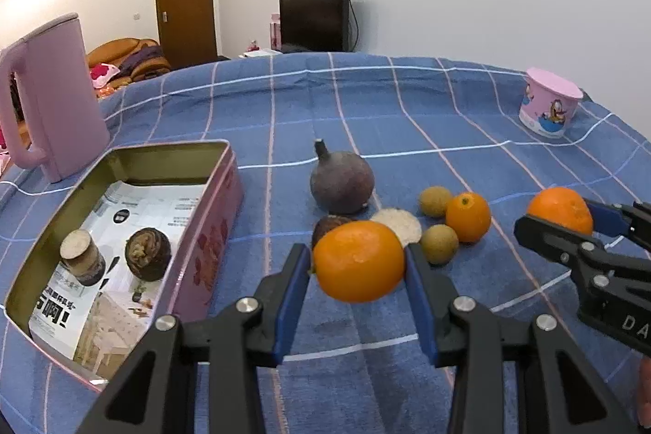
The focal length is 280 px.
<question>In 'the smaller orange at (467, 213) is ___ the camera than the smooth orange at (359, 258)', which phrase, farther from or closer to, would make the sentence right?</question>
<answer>Farther from.</answer>
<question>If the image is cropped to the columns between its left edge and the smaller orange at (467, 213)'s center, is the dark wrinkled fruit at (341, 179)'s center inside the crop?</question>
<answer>Yes.</answer>
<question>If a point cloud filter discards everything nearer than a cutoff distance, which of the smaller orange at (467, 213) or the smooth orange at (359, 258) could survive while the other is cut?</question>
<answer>The smaller orange.</answer>
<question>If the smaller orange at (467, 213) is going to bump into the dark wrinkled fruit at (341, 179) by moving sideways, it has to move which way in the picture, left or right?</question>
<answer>Left.</answer>
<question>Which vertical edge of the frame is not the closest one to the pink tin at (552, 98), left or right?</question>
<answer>Left.</answer>
